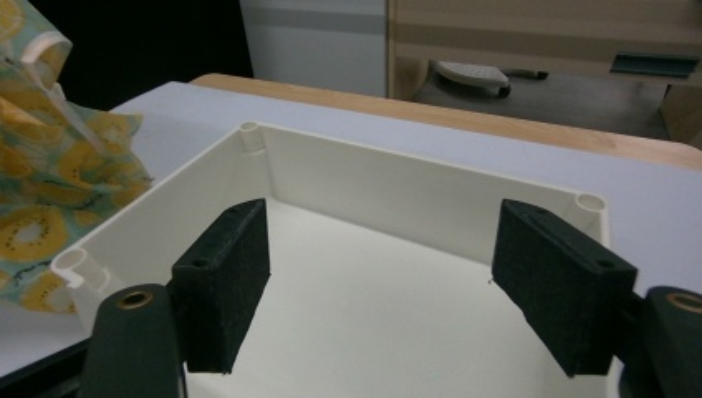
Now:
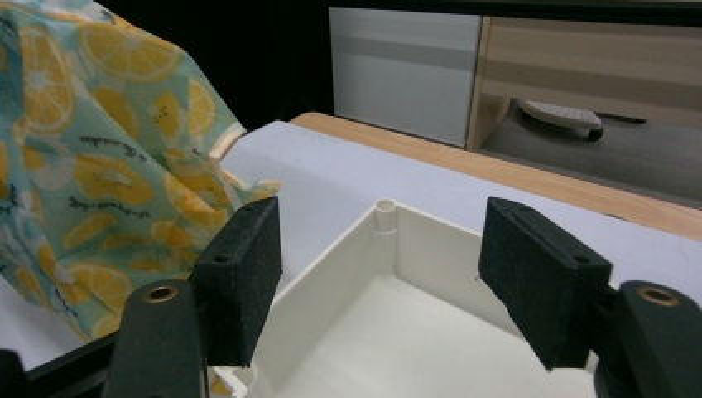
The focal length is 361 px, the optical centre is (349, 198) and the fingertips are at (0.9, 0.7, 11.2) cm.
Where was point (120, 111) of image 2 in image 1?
out of view
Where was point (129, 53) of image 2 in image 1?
out of view
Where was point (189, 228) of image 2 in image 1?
[20, 145]
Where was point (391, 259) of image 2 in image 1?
[266, 182]
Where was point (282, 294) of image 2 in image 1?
[132, 205]
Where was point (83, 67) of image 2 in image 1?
out of view
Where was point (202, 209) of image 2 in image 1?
[27, 121]
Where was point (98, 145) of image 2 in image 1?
out of view
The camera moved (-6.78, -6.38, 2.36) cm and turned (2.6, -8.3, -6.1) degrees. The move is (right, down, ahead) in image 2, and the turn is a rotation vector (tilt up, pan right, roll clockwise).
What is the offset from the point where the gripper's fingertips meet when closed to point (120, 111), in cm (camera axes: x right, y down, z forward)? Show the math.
In image 1: out of view, so can't triangulate
Depth by eye ~ 22.1 cm
Right of the camera ~ -14.2 cm
Down from the camera ~ -5.4 cm
Offset = (right, down, depth) - fingertips = (-14.2, -5.4, 22.1) - (0.9, 0.7, 11.2) = (-15.1, -6.1, 10.9) cm
Between the fingers? no
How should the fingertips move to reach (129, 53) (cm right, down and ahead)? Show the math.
In image 1: out of view, so can't triangulate
Depth by eye ~ 20.6 cm
Right of the camera ~ -12.7 cm
Down from the camera ~ -8.4 cm
Offset = (right, down, depth) - fingertips = (-12.7, -8.4, 20.6) - (0.9, 0.7, 11.2) = (-13.6, -9.1, 9.4) cm
Between the fingers? no
